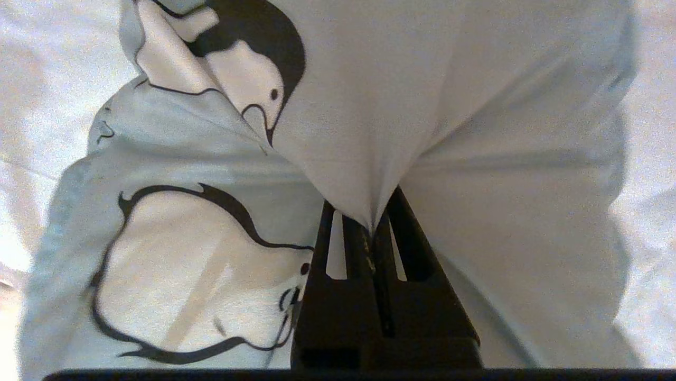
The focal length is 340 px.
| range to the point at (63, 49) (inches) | 13.5 |
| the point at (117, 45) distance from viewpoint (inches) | 13.3 |
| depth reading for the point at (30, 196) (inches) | 13.9 |
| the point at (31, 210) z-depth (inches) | 14.0 |
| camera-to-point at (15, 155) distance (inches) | 13.8 |
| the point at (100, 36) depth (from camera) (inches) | 13.4 |
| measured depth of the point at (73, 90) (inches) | 13.5 |
